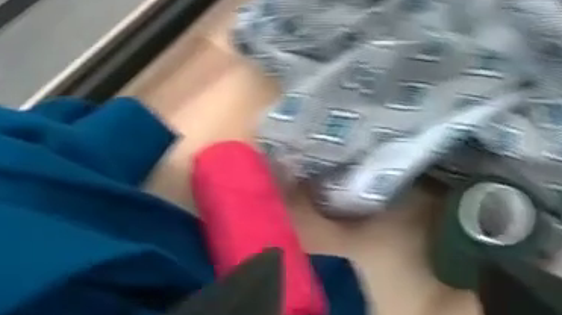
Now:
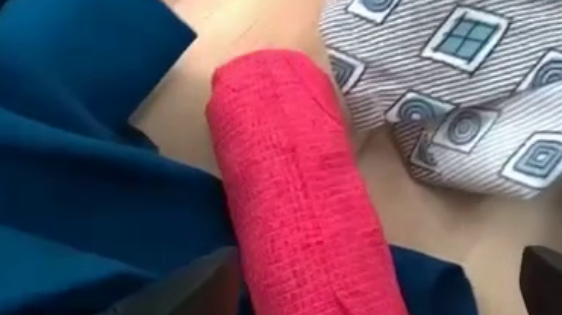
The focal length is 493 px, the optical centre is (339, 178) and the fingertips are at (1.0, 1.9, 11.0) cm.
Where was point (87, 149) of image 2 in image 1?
[126, 188]
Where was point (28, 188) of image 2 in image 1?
[93, 208]
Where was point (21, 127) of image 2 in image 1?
[91, 176]
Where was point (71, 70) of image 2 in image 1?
[108, 155]
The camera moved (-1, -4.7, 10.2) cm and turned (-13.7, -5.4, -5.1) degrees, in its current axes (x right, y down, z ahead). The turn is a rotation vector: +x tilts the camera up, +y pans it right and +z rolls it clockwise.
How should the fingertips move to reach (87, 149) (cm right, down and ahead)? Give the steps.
Match in image 1: (126, 188)
Lens distortion: small
With the camera's turn undone = (126, 188) rotated by (13.7, 5.4, 5.1) degrees = (179, 53)
Shift in y = 53 - 149 = -96 px
Pixels from centre = 53 - 178 = -125 px
Depth = (focal length * move down - pixels from centre * move ahead) / shift = (493 * (-4.7) - (-125) * 10.2) / (-96) = (-2317.1 - (-1275)) / (-96) = -1042.1 / (-96) = 10.9 cm
Right of the camera = (x - centre x) * depth / focal length = (87 - 339) * 10.9 / 493 = -5.6 cm
Down from the camera = (y - centre y) * depth / focal length = (149 - 178) * 10.9 / 493 = -0.6 cm
From the fingertips = (right, down, depth) - fingertips = (-5.6, -0.6, 10.9) - (1.0, 1.9, 11.0) = (-6.6, -2.5, -0.1) cm
Between the fingers? no
